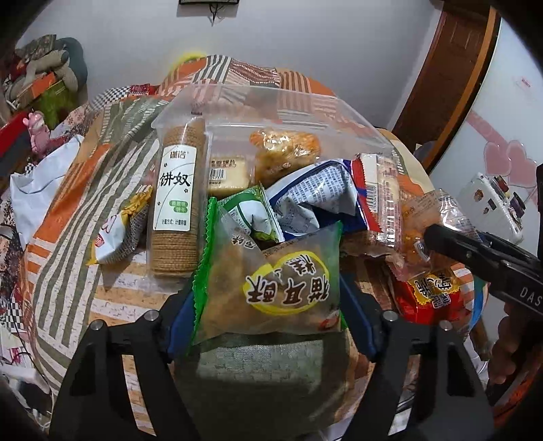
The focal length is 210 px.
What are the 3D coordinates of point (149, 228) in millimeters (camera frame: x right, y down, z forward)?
(-81, 6, 121)

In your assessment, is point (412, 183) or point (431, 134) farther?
point (431, 134)

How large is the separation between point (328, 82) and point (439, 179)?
3.980 feet

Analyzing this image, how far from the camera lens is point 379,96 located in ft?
5.49

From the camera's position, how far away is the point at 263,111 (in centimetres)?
29.6

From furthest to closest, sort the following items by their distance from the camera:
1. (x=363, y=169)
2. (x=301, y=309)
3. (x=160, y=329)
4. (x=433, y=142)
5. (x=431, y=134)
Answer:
(x=431, y=134) → (x=433, y=142) → (x=363, y=169) → (x=301, y=309) → (x=160, y=329)

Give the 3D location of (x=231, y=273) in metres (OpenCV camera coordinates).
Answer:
(-0.017, 0.024, 0.087)

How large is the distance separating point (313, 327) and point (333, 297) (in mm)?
19

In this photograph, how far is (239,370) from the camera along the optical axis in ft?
0.31

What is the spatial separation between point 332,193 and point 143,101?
35.6cm

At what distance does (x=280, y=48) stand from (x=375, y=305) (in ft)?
5.61

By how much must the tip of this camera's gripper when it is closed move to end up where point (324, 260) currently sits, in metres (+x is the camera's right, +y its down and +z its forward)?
(0.026, -0.014, -0.029)

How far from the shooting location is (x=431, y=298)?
115 millimetres

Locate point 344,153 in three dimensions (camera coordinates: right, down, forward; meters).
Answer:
(0.075, -0.069, 0.202)

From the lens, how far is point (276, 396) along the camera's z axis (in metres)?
0.09

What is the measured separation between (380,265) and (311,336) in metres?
0.09

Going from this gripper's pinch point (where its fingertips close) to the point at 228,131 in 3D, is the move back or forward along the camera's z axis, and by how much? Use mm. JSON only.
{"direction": "forward", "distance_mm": 42}

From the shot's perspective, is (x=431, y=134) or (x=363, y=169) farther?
(x=431, y=134)

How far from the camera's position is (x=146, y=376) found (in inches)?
1.59

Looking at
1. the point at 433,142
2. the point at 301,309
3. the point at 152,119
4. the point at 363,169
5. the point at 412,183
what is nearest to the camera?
the point at 301,309

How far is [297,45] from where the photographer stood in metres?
1.17

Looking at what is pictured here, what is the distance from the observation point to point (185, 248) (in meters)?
0.12

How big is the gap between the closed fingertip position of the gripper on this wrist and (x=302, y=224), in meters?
0.04

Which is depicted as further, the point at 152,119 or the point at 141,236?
the point at 152,119

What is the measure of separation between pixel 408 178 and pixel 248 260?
353mm

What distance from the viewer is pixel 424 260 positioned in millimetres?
116

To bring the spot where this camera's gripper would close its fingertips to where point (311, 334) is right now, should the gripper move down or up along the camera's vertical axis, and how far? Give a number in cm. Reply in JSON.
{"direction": "down", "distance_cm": 3.6}
